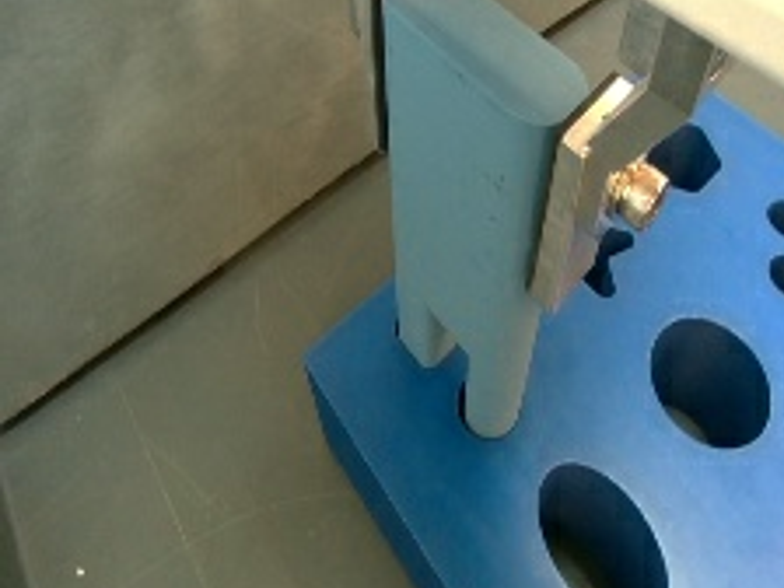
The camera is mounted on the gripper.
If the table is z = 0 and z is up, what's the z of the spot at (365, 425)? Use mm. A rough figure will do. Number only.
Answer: 55
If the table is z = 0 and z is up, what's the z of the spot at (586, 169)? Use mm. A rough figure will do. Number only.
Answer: 151
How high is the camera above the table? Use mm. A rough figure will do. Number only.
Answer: 223
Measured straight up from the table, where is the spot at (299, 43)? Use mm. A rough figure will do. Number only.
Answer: 53
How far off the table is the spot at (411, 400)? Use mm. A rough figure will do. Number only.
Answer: 55
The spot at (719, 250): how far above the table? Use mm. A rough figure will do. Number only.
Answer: 51
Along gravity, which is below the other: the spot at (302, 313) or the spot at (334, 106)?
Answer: spot at (302, 313)
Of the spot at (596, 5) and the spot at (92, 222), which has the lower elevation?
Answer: spot at (596, 5)
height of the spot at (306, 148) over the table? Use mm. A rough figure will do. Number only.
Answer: 21
